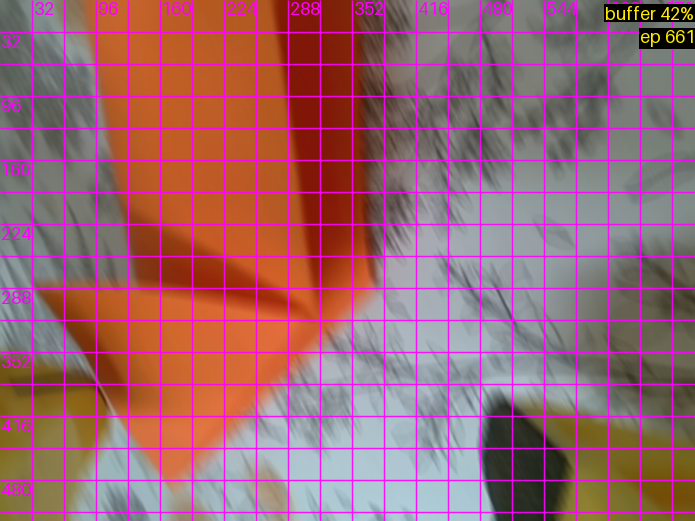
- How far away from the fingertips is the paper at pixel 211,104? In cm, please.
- around 7 centimetres
